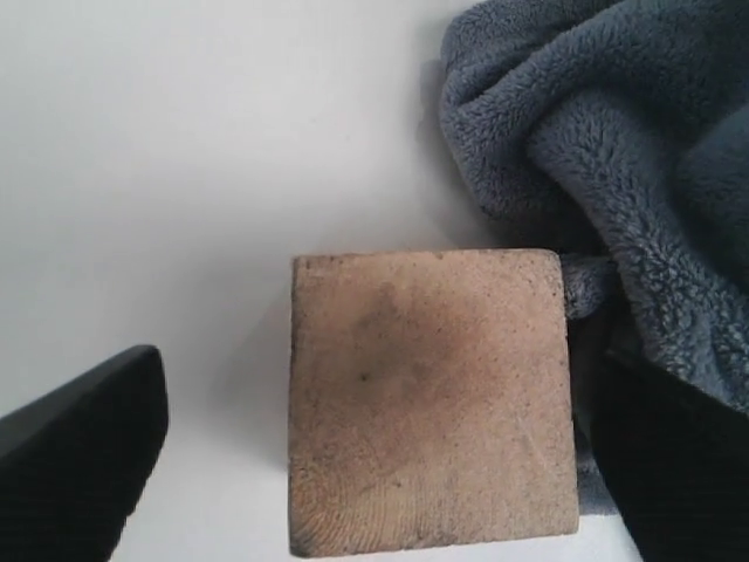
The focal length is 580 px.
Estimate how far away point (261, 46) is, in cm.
24.3
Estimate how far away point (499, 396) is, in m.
0.158
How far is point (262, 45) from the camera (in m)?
0.243
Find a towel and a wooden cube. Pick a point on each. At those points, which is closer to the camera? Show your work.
Towel: pixel (593, 116), depth ≈ 20.3 cm
Wooden cube: pixel (430, 418), depth ≈ 15.5 cm
Compare the depths: 15.5 < 20.3
Closer to the camera: wooden cube
